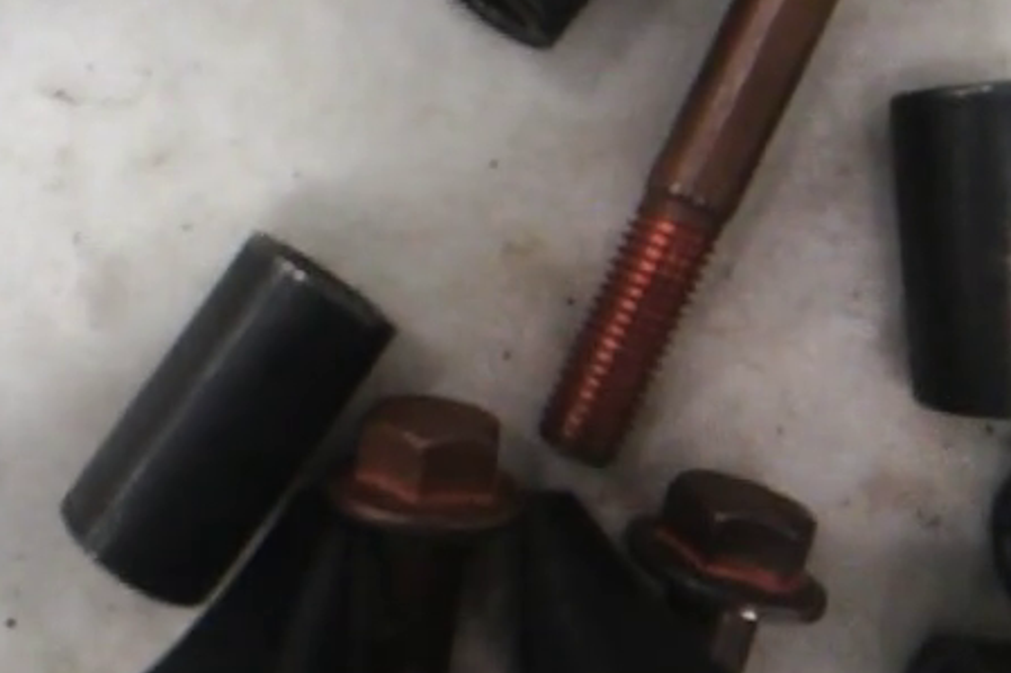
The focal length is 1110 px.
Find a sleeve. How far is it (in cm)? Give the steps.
Pixel: (228, 419)
Endpoints: (117, 574), (330, 276)
Size in pixels = sqrt((330 - 117)^2 + (574 - 276)^2) = 366 px
Physical size: about 3.3 cm
Depth = focal length * physical size / size in pixels = 1110 * 3.3 / 366 = 10.0 cm
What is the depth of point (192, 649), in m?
0.083
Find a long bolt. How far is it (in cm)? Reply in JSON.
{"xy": [746, 127], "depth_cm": 10.9}
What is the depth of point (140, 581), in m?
0.101
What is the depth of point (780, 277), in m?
0.120
